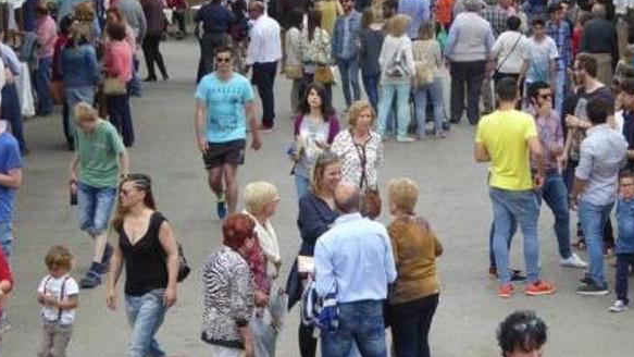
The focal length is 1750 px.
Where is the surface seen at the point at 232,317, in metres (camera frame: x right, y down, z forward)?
(-0.47, 0.78, 9.80)

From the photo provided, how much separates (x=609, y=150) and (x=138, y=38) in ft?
39.1

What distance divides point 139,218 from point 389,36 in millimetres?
9270

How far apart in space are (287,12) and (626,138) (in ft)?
41.2

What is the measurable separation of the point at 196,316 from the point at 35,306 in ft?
4.18

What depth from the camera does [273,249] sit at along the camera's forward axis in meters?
10.5

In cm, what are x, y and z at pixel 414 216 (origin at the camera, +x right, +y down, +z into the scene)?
(59, 23, 1051)

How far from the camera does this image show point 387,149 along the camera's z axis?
19.7m

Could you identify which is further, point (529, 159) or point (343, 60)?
point (343, 60)

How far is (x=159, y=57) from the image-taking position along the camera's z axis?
25766 mm

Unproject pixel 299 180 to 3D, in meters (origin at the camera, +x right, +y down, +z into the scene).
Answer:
(-0.14, 0.01, 13.81)

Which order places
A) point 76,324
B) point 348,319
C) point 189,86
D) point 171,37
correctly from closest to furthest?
point 348,319, point 76,324, point 189,86, point 171,37

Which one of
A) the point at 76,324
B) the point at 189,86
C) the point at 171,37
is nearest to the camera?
the point at 76,324

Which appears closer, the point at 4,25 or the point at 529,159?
the point at 529,159

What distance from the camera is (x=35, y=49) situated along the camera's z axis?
69.8 feet

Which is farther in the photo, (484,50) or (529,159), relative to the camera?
(484,50)

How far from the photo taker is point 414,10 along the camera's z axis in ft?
81.3

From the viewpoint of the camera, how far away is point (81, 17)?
1902 cm

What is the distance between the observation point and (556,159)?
13904mm

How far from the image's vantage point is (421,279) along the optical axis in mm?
10320

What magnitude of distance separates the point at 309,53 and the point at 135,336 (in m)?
10.0

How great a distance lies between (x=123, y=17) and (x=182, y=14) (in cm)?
965

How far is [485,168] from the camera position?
1855 cm
